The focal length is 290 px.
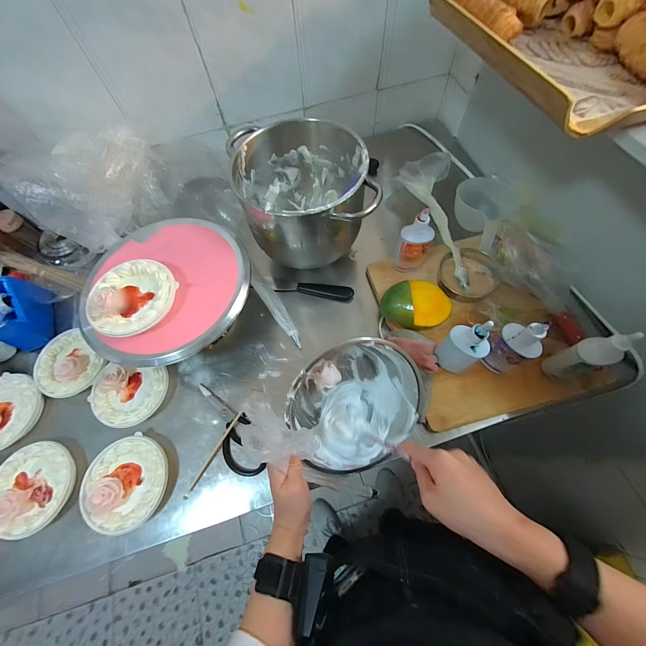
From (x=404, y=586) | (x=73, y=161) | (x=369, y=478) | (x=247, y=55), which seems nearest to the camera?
(x=404, y=586)

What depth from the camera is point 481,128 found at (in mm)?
682

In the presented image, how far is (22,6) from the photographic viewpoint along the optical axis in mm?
455

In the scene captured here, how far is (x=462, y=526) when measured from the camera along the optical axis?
0.274 metres

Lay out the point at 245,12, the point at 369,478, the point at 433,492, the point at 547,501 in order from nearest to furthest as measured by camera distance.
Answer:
the point at 433,492 < the point at 245,12 < the point at 547,501 < the point at 369,478

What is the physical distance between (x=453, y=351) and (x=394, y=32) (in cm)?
71.0

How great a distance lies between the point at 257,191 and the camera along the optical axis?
585mm

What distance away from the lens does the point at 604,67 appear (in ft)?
1.309

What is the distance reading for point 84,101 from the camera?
0.564m

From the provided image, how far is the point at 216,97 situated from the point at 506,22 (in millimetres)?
556

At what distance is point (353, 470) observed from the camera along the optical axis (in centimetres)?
43.5

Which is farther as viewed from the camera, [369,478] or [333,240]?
[369,478]

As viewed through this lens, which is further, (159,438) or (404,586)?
(159,438)

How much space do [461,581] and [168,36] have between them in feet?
3.281

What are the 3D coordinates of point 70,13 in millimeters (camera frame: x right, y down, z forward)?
(-426, -522, 482)

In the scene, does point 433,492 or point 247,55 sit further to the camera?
point 247,55

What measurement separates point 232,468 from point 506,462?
40.14 inches

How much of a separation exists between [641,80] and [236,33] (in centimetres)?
66.8

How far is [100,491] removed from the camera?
44.0 centimetres

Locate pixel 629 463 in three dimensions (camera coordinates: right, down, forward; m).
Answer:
(0.650, 0.298, 0.606)

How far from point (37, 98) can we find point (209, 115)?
11.92 inches

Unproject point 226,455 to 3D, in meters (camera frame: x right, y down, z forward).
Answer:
(-0.165, 0.226, 0.487)

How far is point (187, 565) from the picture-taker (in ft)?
3.415
